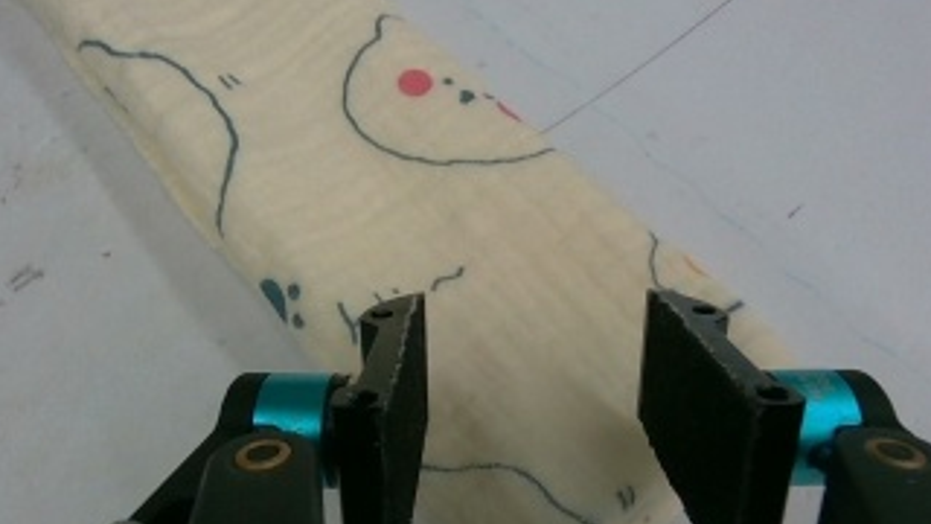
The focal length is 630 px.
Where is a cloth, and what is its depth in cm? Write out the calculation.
Location: (365, 181)
Edge pixels: (273, 306), (501, 102)
Size in the image = √((501 - 273)² + (306 - 102)²) = 306 px
Physical size ≈ 6.6 cm
Depth = focal length × physical size / size in the image = 630 × 6.6 / 306 = 13.6 cm
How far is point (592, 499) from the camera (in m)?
0.10
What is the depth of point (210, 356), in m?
0.14
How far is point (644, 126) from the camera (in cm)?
15.7
